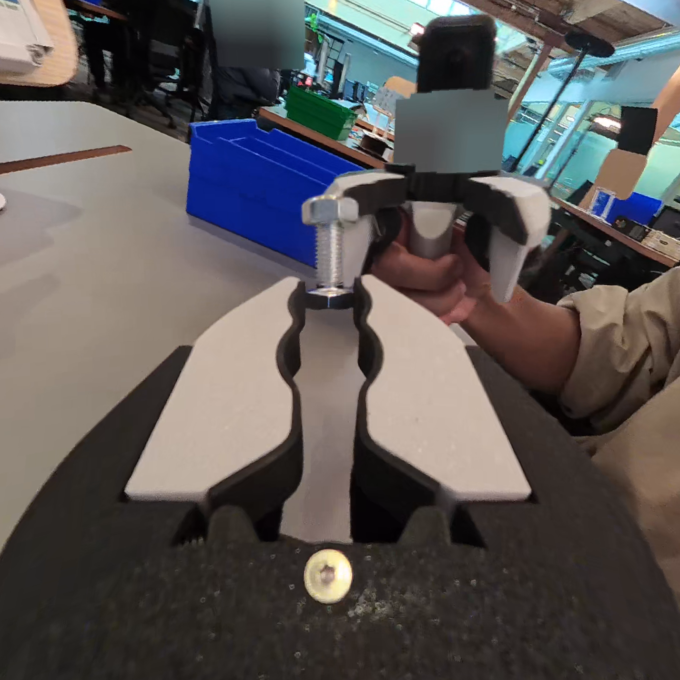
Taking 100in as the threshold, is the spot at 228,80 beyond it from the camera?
no

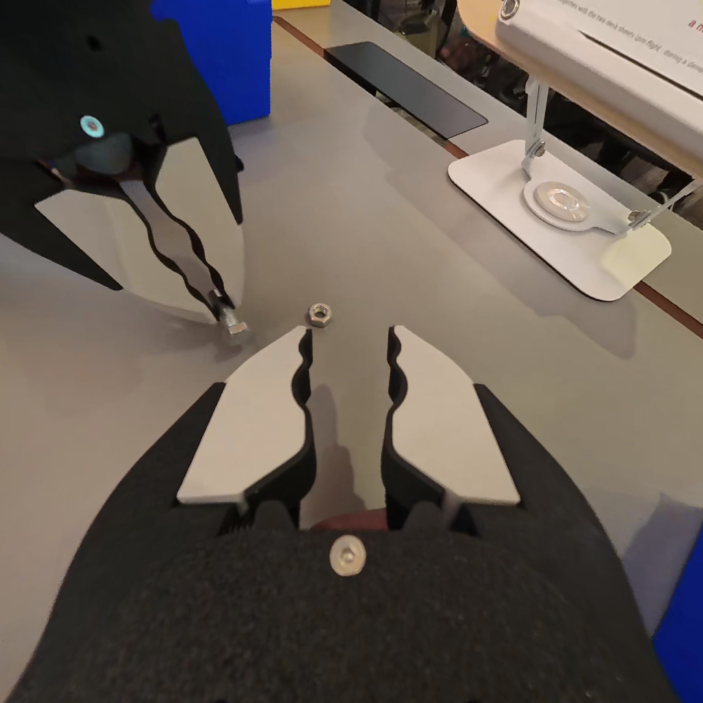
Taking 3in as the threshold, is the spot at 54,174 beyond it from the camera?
yes

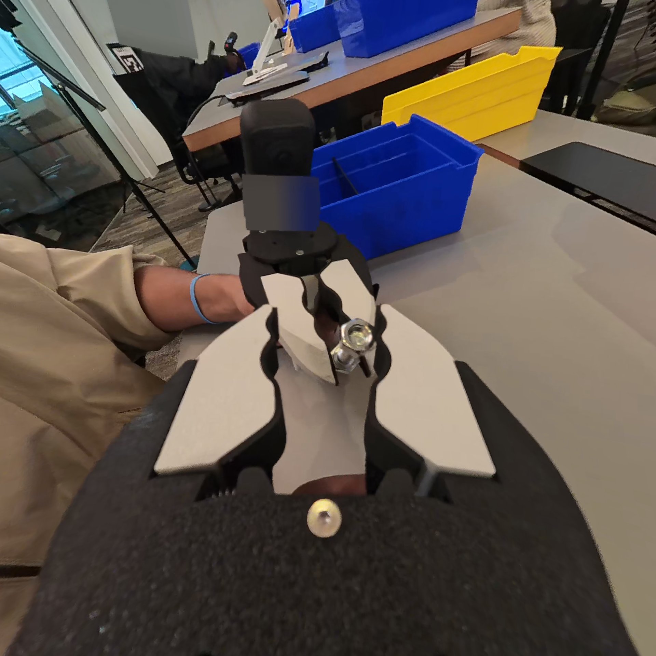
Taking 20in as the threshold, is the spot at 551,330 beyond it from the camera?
no

